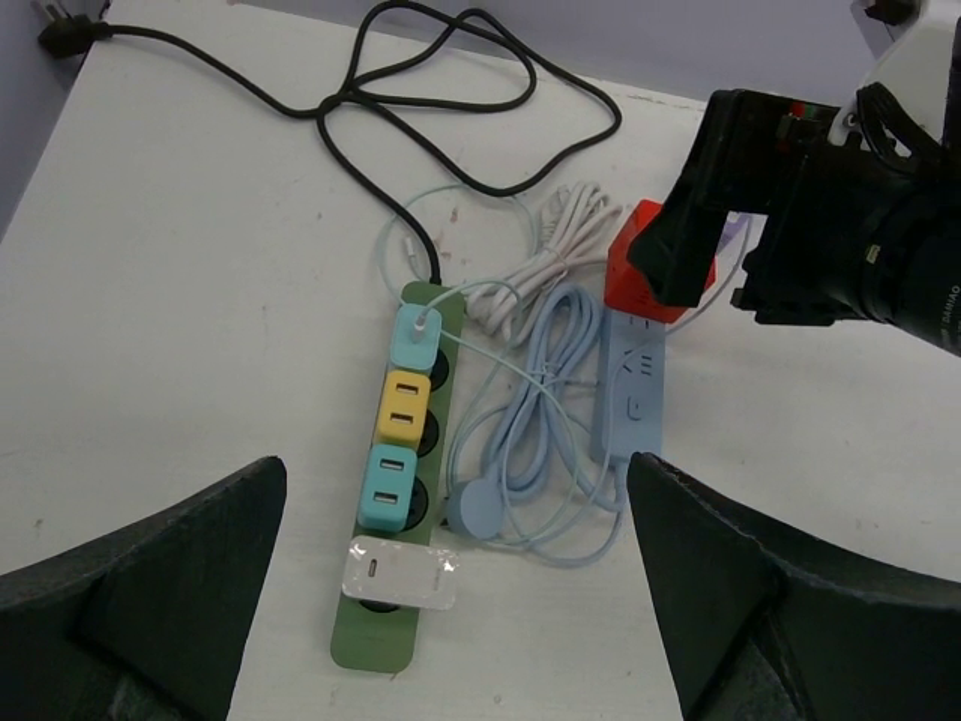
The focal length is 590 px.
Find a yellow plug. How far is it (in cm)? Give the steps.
Pixel: (401, 413)
Edge pixels: (396, 443), (411, 372)
Apparent size = √((411 − 396)² + (443 − 372)²) = 73 px
True size ≈ 4.1 cm
Depth = focal length × true size / apparent size = 590 × 4.1 / 73 = 33.1 cm
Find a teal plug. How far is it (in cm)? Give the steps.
Pixel: (392, 464)
Edge pixels: (364, 484), (411, 493)
Apparent size = √((411 − 364)² + (493 − 484)²) = 48 px
True size ≈ 2.5 cm
Depth = focal length × true size / apparent size = 590 × 2.5 / 48 = 30.7 cm
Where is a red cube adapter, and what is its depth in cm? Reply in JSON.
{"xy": [628, 293], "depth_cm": 42.4}
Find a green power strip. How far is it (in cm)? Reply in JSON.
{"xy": [376, 639], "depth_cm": 32.0}
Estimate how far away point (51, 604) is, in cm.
7.0
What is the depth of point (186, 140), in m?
0.46
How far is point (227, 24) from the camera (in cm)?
51.5
